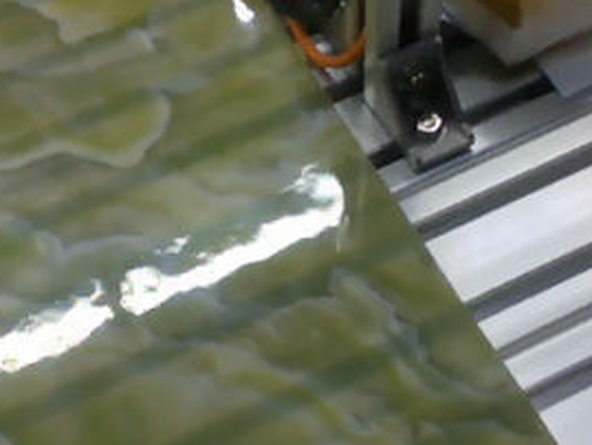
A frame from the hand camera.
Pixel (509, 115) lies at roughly 0.433 metres from the camera.
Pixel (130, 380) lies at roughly 0.373 metres from the camera.
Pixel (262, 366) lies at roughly 0.374 metres from the camera.
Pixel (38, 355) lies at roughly 0.380 metres from the camera.
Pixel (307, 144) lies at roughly 0.428 metres from the camera.
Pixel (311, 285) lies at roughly 0.392 metres from the camera.
